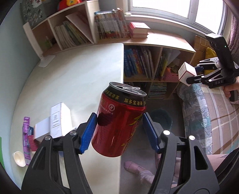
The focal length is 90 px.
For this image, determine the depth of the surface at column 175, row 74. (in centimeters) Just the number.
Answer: 67
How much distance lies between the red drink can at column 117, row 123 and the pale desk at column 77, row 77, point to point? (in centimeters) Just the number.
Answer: 31
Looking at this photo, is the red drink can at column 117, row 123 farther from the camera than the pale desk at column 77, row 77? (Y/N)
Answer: N
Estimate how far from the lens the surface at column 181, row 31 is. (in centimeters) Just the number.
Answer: 59
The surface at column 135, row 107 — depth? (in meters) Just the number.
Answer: 0.10
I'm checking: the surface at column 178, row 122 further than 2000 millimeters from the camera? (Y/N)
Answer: N
